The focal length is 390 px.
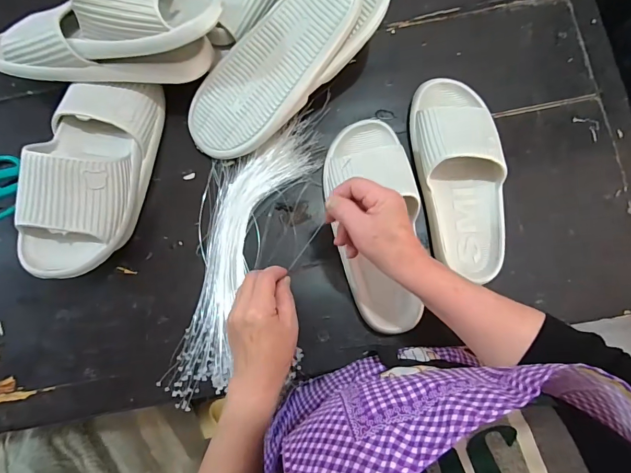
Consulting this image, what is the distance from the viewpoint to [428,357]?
1.461 ft

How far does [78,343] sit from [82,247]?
12.1 centimetres

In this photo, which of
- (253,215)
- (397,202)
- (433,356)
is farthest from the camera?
(253,215)

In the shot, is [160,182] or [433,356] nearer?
[433,356]

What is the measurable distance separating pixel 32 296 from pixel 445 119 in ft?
1.80

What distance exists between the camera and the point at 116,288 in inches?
19.29

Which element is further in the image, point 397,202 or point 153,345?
point 153,345

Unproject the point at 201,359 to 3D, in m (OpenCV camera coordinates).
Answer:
(-0.134, 0.144, 0.462)

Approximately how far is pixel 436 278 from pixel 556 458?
175mm

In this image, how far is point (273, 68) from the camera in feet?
1.50

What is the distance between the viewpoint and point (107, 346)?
478mm

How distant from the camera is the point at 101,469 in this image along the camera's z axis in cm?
64.6

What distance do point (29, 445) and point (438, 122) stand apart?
758mm

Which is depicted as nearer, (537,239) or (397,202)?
(397,202)

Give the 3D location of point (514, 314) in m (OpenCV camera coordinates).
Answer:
(0.180, 0.071, 0.350)

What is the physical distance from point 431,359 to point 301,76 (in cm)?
35.7

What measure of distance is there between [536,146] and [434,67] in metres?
0.18

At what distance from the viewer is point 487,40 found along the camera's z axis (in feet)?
1.80

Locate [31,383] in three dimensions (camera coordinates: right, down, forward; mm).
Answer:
(-340, 176, 476)

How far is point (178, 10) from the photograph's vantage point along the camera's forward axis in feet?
1.48

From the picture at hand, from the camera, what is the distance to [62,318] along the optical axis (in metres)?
0.48

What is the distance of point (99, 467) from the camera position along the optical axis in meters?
0.64

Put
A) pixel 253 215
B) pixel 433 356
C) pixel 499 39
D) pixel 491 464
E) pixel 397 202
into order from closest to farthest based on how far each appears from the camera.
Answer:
pixel 491 464 → pixel 397 202 → pixel 433 356 → pixel 253 215 → pixel 499 39
